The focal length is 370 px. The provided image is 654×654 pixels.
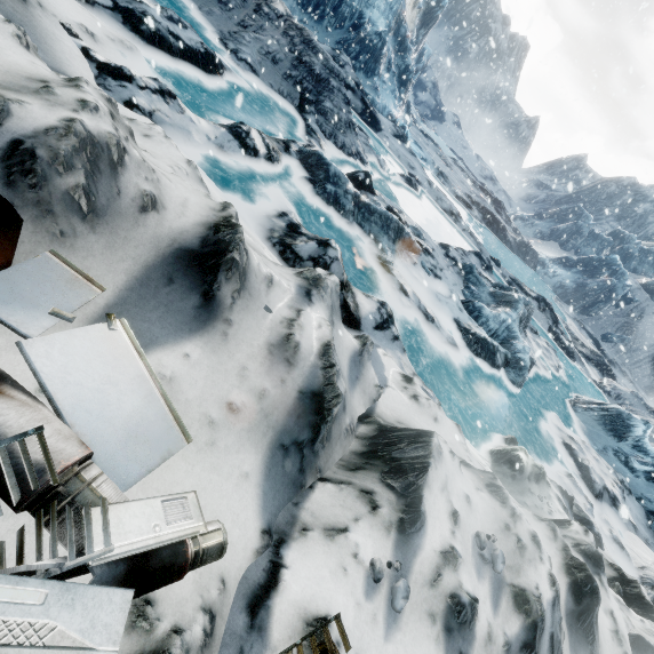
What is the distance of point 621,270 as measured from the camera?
3563 centimetres

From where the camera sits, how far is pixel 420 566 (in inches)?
97.6

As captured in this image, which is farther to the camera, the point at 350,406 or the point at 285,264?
the point at 285,264

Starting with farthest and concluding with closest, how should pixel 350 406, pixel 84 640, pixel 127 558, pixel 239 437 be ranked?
pixel 350 406 > pixel 239 437 > pixel 127 558 > pixel 84 640

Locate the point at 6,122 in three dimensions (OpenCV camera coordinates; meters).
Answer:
(-1.84, -1.18, 2.13)

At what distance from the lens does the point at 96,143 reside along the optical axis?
97.7 inches

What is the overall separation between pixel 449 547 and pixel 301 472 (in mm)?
1183

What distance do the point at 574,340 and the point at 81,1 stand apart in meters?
26.9

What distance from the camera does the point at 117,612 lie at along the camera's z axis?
1266 mm

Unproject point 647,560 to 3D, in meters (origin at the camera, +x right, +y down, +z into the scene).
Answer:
(7.27, 5.28, 8.21)

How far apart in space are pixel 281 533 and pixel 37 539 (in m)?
1.36

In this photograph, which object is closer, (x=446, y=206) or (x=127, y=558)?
(x=127, y=558)

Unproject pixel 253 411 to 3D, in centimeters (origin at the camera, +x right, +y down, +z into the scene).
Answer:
(-52, 60, 266)

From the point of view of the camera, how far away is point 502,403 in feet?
30.1

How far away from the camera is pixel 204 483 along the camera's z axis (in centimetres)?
216

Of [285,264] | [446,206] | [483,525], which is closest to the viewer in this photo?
[483,525]

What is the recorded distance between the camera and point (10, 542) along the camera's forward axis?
1.47 metres

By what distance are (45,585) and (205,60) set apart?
30.7 feet

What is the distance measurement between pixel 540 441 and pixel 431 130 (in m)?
59.0

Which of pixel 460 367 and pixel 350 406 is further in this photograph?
pixel 460 367

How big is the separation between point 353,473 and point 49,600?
211 cm

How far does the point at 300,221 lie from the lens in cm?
701

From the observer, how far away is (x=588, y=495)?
8.63 metres
